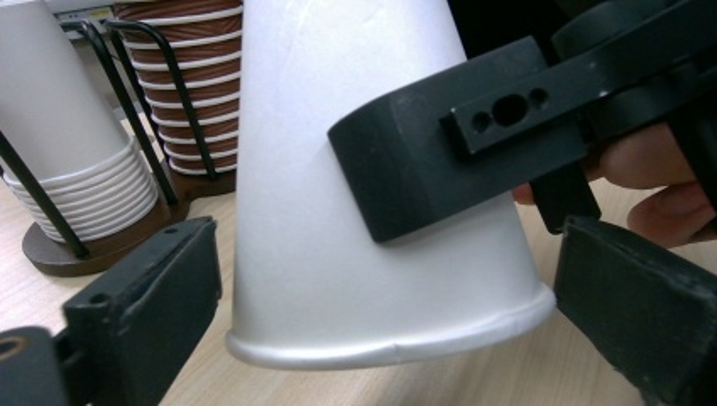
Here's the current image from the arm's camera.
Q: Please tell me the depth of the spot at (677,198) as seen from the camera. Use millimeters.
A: 94
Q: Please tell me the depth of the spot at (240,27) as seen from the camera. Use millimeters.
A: 267
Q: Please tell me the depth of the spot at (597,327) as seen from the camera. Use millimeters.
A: 85
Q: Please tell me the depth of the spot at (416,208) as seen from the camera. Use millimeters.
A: 54
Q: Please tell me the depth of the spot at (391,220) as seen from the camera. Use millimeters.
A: 56
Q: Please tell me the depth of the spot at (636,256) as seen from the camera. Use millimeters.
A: 76
